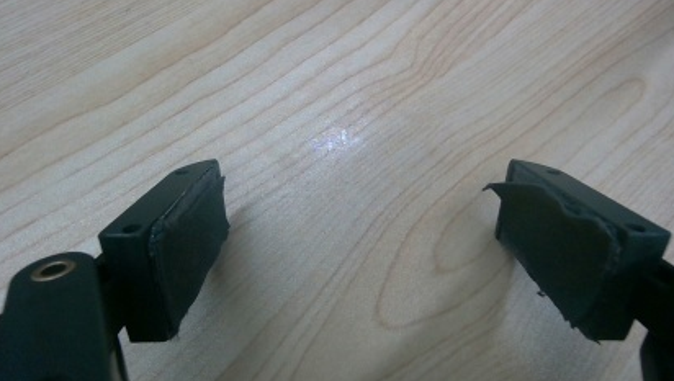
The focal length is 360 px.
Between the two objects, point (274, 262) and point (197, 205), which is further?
point (274, 262)

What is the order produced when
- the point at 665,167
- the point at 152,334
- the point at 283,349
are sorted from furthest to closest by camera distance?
the point at 665,167 > the point at 283,349 > the point at 152,334

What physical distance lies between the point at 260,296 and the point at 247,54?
0.087m

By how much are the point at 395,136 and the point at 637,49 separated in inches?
4.01

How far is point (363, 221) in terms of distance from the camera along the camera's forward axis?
10.5 centimetres

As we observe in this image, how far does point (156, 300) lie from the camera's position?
0.065m

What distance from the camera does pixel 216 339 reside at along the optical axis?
0.301ft

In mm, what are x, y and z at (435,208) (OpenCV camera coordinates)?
(30, 5, 107)

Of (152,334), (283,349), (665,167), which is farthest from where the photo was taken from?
(665,167)

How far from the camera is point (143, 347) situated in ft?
0.298

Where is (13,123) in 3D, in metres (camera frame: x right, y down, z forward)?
(-0.108, -0.022, 0.118)

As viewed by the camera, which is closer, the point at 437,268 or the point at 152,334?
the point at 152,334

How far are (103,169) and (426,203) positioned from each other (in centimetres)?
10.1

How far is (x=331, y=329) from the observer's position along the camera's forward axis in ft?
0.305

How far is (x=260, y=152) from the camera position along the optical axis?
0.114m

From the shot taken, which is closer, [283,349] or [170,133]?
[283,349]

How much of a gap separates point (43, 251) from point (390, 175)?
0.339 ft

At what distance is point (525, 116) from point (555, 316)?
0.212 feet

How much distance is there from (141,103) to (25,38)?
0.059 metres

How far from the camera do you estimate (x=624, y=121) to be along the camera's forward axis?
0.120 metres

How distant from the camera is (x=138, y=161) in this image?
113 mm

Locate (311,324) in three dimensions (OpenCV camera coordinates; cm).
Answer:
(-0.7, 3.5, 9.3)

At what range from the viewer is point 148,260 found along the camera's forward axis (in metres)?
0.063
